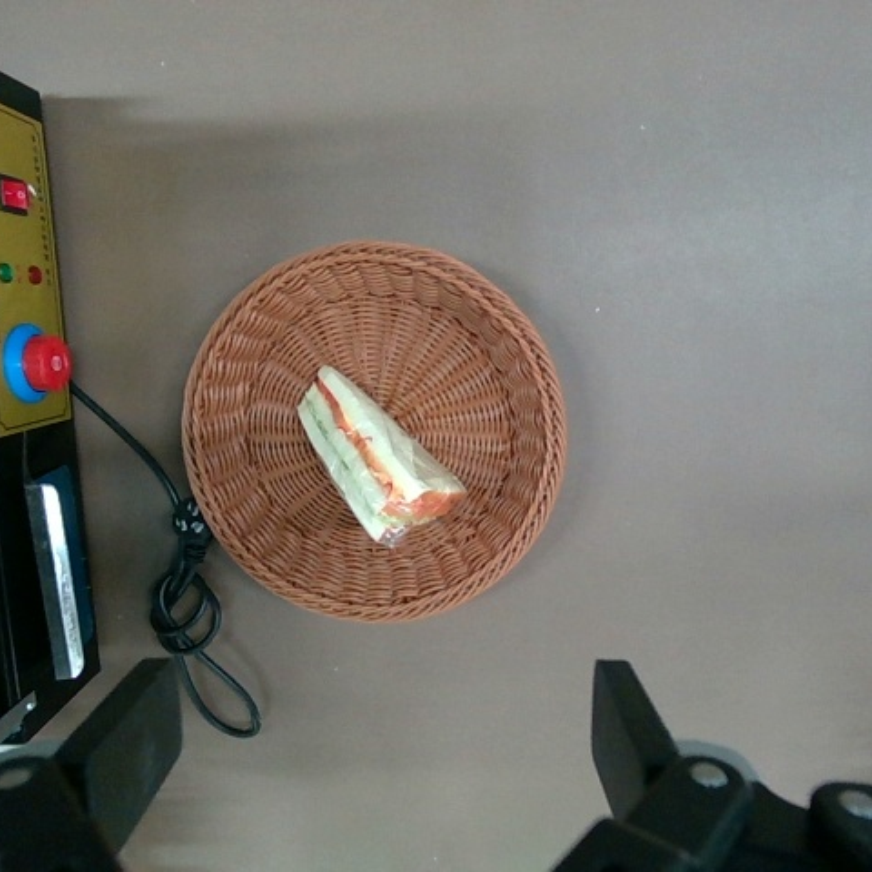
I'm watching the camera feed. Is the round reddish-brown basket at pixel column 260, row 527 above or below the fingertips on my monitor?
Above.
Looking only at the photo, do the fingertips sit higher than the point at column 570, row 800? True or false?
True.
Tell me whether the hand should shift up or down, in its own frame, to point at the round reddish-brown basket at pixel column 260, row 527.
Down.
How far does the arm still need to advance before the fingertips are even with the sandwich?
327 mm.
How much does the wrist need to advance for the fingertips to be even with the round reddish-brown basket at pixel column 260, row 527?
402 mm.
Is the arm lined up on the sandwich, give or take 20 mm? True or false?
False.
